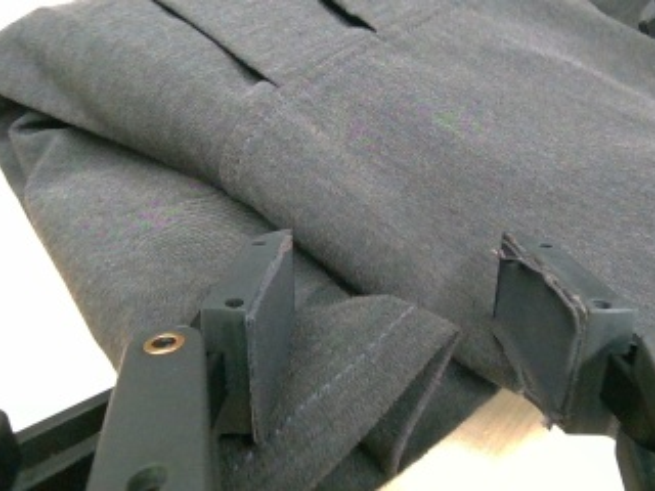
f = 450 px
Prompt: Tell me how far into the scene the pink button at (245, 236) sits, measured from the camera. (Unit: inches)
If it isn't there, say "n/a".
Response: n/a

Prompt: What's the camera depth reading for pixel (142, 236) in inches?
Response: It's about 4.7 inches away.

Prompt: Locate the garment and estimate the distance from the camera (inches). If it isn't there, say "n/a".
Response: (418, 131), 5.8 inches

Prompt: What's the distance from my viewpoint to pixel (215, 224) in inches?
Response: It's about 4.9 inches away.

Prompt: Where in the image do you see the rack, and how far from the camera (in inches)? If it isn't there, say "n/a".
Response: n/a

